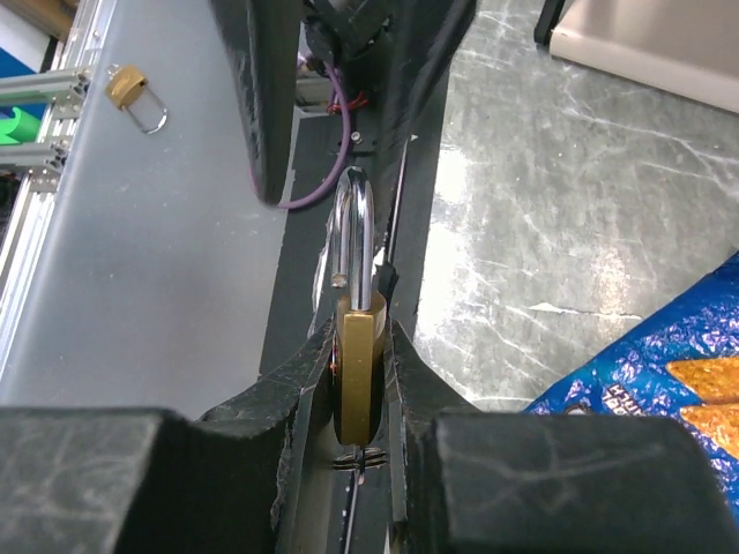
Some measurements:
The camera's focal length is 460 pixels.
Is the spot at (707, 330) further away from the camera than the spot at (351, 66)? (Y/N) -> N
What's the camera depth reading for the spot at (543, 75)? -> 17.8 inches
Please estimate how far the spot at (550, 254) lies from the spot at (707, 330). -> 5.2 inches
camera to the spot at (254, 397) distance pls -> 3.3 inches
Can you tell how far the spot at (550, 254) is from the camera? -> 16.1 inches
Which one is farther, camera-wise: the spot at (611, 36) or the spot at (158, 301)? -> the spot at (158, 301)
